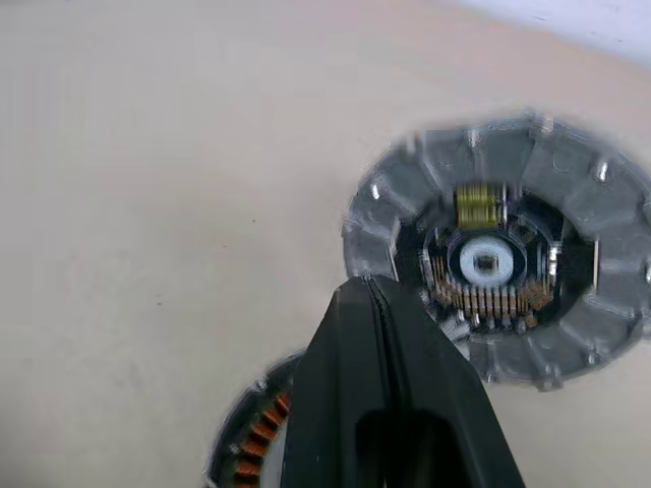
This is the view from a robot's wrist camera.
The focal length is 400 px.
> Depth check: which is nearer the camera, the surface at column 429, row 279 or the surface at column 348, row 355? Format: JSON
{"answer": "surface at column 348, row 355"}
> From where this photo was taken, how far away is the surface at column 488, row 149 (cm)? Format: JSON
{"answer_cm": 10.9}
> Relative to the camera, is the surface at column 397, row 352 farther off than the surface at column 155, row 395? Format: JSON
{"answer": false}
> Could you check which is nearer to the camera, the surface at column 409, row 295 or the surface at column 112, row 419? Format: JSON
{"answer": "surface at column 409, row 295"}
> What's the straight distance from the surface at column 112, row 419 over to the surface at column 409, row 295 (cm)? Format: JSON
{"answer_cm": 13.1}
